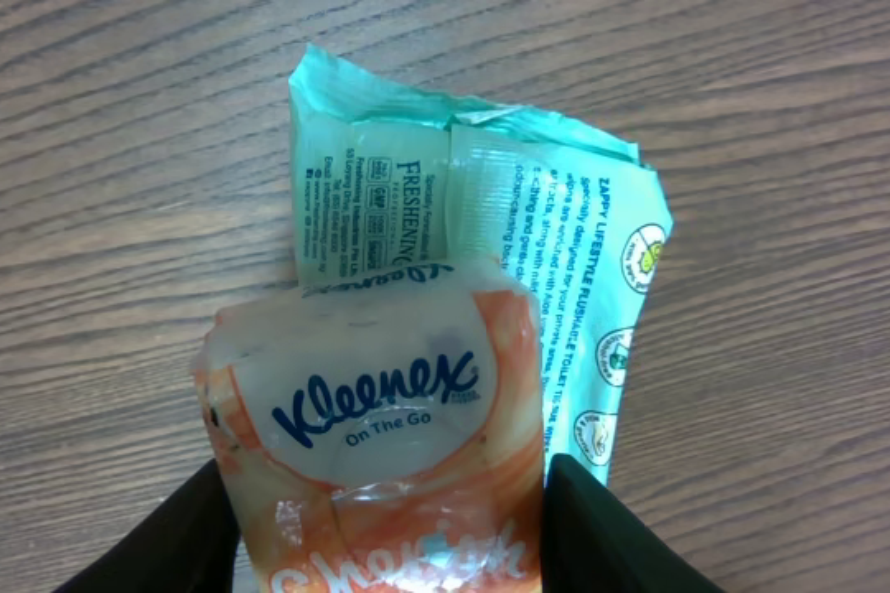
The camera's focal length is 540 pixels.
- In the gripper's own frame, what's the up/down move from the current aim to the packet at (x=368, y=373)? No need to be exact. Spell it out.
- Up by twenty-nine millimetres
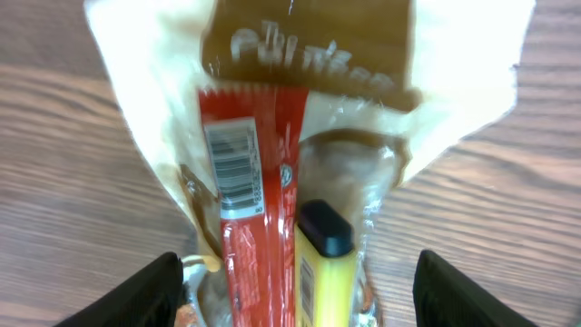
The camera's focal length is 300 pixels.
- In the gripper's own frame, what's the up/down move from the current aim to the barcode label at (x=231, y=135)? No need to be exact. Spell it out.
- Up by thirty-nine millimetres
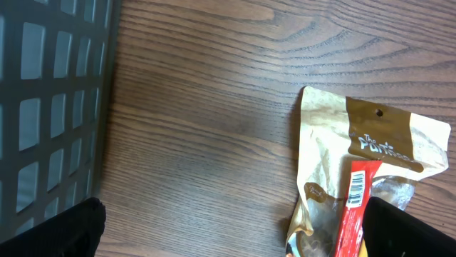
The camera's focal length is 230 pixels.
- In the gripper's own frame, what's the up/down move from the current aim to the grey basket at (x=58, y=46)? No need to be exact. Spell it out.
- Up by fifty-five millimetres
